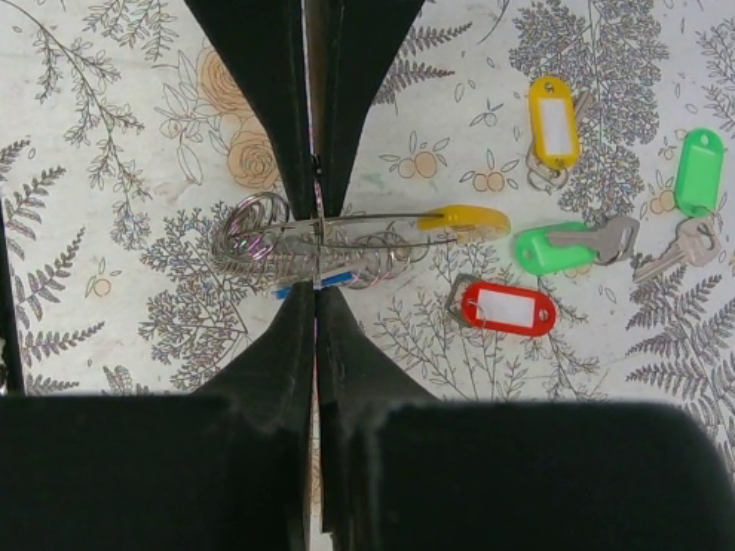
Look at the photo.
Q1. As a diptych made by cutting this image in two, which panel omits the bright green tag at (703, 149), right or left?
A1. Left

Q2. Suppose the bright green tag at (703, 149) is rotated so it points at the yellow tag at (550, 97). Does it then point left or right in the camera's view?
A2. Left

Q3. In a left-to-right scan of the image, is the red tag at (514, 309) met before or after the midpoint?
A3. After

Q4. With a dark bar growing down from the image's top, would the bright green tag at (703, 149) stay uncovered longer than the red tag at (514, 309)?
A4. No

